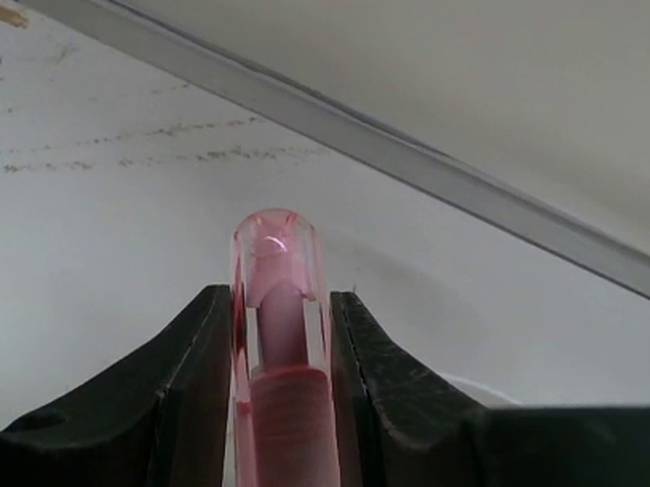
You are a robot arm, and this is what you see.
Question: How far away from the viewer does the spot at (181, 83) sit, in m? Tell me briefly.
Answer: About 0.325 meters from the camera.

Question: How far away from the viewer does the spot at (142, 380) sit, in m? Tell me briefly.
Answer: About 0.089 meters from the camera.

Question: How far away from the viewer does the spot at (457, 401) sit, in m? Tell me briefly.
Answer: About 0.081 meters from the camera.

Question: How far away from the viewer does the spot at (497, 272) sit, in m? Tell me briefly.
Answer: About 0.305 meters from the camera.

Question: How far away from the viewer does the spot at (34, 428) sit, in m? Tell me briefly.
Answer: About 0.068 meters from the camera.

